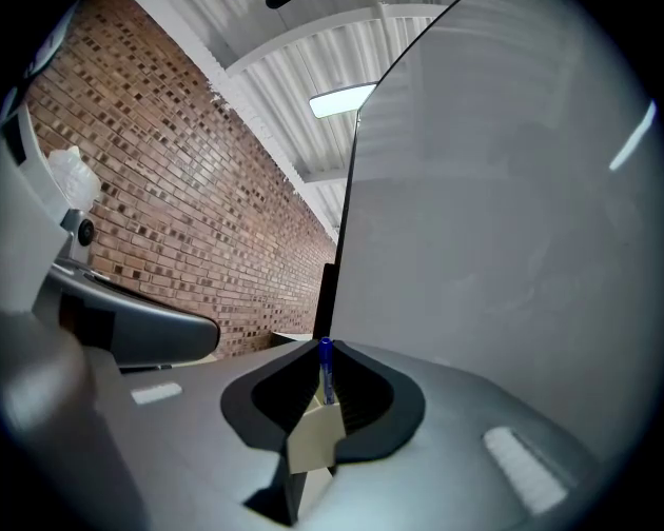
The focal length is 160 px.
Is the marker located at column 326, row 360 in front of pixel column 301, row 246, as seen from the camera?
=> yes
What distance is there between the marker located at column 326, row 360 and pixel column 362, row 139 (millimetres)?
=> Between the marker located at column 326, row 360 and pixel column 362, row 139, the distance is 475 mm.
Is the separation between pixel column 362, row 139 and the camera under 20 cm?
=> no
